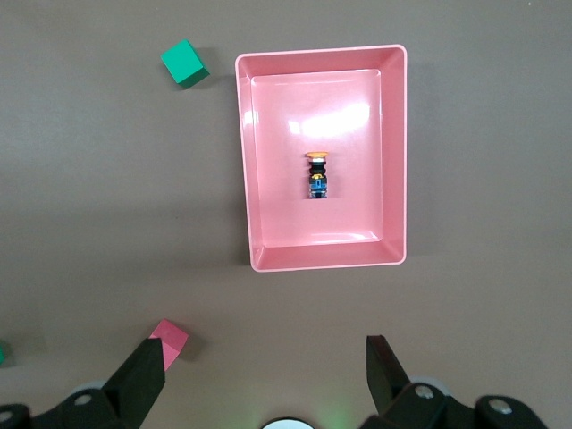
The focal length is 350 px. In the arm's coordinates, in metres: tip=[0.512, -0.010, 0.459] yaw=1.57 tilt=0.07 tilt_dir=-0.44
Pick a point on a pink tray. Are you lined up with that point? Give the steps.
Pink tray: at (393, 162)
Going straight down, the gripper lands at: (287, 203)
Error right in the picture ≈ 0.171 m
Error up in the picture ≈ 0.072 m
Picture right, in the arm's axes = (cos(yaw), sin(yaw)) = (cos(1.57), sin(1.57)) = (0.001, 1.000)
Picture up, in the arm's axes = (-sin(yaw), cos(yaw)) = (-1.000, 0.001)
Move = error right × picture right + error up × picture up = 0.171 × (0.001, 1.000) + 0.072 × (-1.000, 0.001) = (-0.072, 0.171) m
Goal = tip + move = (0.512, -0.010) + (-0.072, 0.171) = (0.440, 0.161) m
Length of the move = √((-0.072)² + 0.171²) = 0.186 m
Lined up (within 0.02 m)? 0.186 ≥ 0.02, so no
